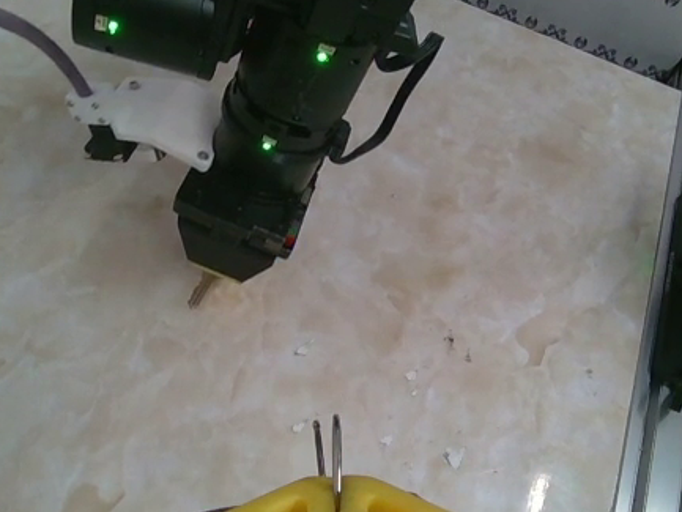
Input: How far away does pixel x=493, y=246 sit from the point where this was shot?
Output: Looks like 477 mm.
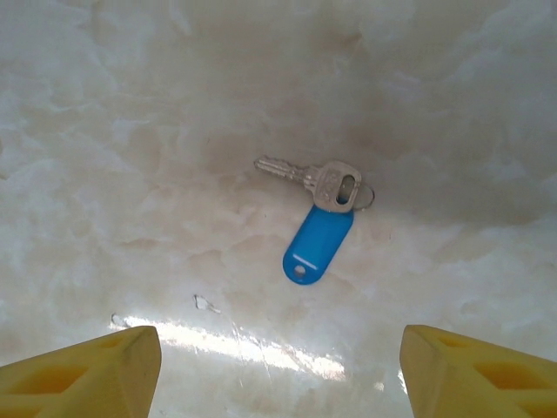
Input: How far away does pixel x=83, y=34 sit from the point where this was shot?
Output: Looks like 184 mm.
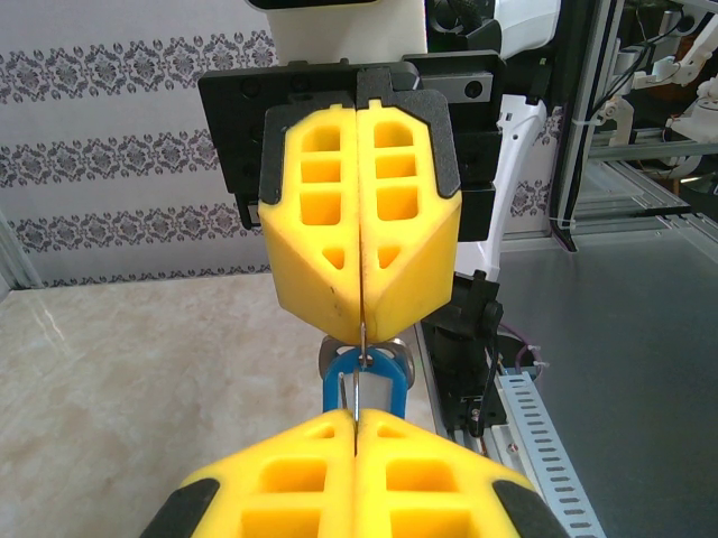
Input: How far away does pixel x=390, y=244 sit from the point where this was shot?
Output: Looks like 101 mm.
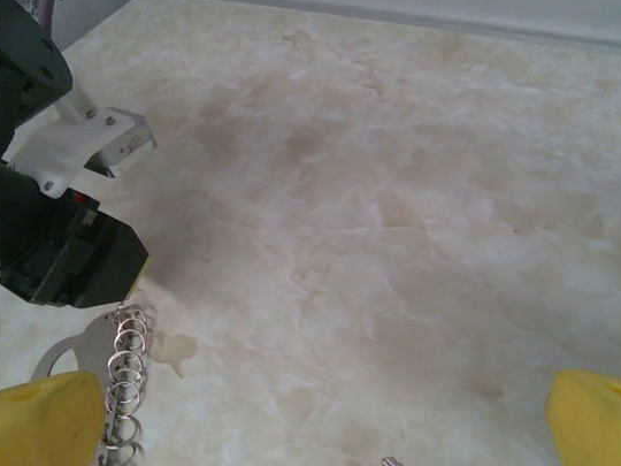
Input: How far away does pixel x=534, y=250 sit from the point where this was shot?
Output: Looks like 312 mm.
